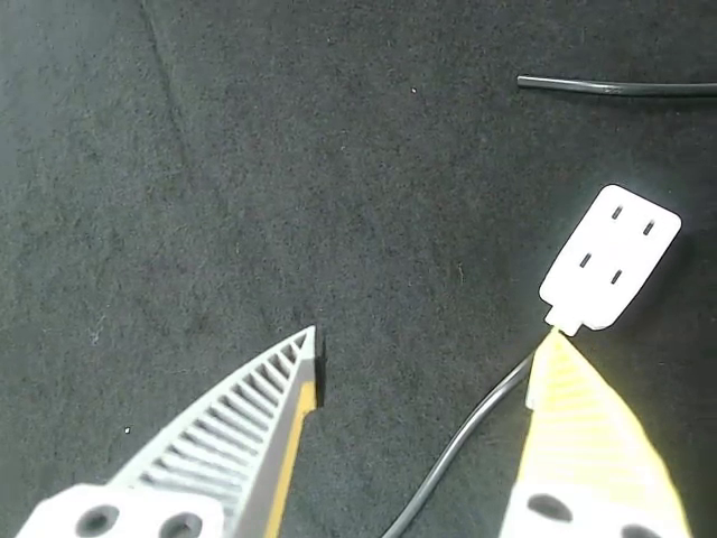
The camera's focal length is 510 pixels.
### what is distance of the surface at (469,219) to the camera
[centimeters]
I'd estimate 23 cm.

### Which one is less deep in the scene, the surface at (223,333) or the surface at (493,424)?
The surface at (493,424).

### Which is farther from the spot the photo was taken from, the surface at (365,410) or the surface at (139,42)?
The surface at (139,42) is further.

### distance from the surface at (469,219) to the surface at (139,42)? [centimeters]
I'd say 22 cm.

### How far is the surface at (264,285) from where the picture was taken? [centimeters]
That's 25 cm.

